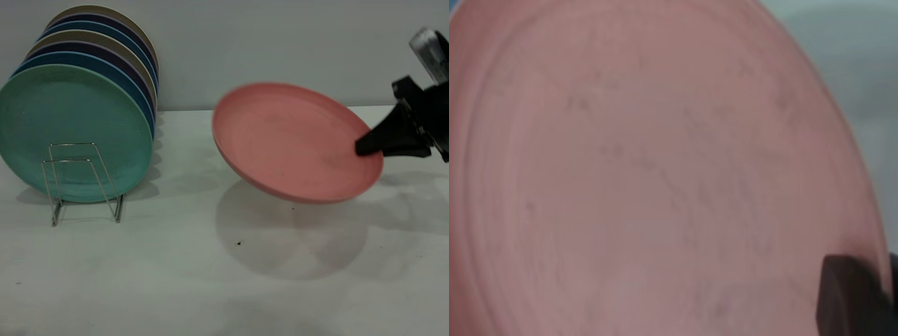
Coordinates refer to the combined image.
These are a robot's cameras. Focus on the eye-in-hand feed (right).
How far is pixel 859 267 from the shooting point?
115mm

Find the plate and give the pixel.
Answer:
(644, 177)

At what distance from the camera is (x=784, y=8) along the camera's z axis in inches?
9.70

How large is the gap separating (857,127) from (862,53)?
0.034 meters

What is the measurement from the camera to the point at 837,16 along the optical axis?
0.226m

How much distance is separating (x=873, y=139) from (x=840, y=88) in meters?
0.030

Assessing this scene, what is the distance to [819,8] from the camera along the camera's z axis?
23.1 centimetres

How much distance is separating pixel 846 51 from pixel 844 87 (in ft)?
0.056

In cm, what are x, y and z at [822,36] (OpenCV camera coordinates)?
(7.3, -6.4, 23.3)

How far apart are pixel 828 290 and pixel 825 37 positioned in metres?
0.158

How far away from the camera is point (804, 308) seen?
14.6cm

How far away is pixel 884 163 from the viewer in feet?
0.698

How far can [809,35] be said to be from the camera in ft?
0.780

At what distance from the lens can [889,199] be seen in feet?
0.693

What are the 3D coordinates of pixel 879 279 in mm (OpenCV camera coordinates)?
(50, 27, 115)

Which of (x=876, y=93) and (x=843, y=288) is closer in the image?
(x=843, y=288)
